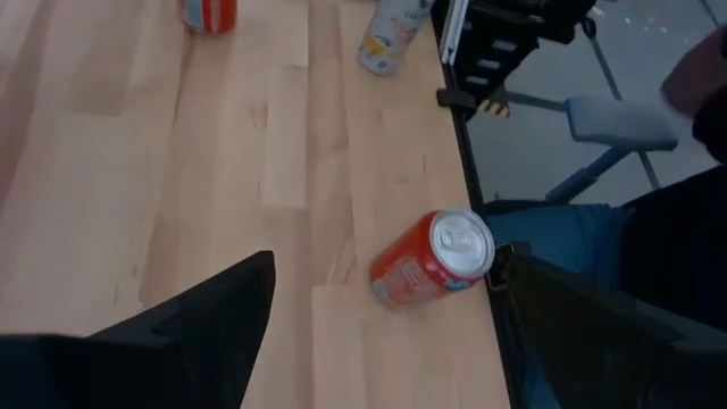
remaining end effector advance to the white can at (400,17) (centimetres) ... 35.6
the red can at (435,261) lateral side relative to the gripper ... right
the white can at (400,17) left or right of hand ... right
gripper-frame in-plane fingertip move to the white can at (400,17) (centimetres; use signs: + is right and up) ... (2.6, 11.6)
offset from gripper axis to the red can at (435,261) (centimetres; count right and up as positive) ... (3.9, -7.1)
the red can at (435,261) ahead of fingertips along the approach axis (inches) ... 5.5
